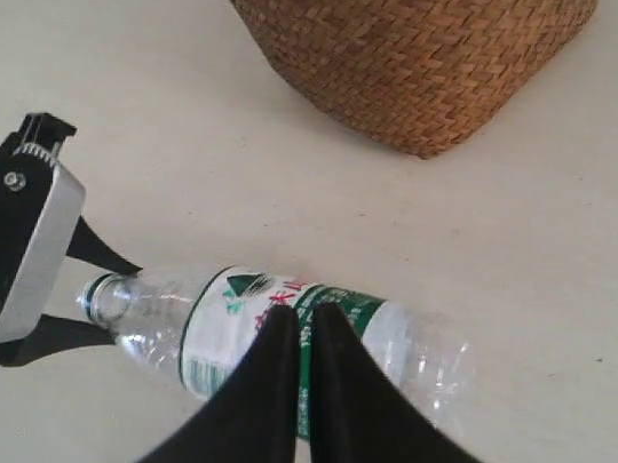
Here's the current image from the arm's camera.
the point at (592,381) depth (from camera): 26.7 cm
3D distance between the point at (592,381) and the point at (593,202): 9.5 cm
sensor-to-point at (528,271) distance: 30.1 cm
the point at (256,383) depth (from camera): 8.5 cm
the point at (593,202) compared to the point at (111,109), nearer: The point at (593,202)
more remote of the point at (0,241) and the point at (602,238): The point at (602,238)
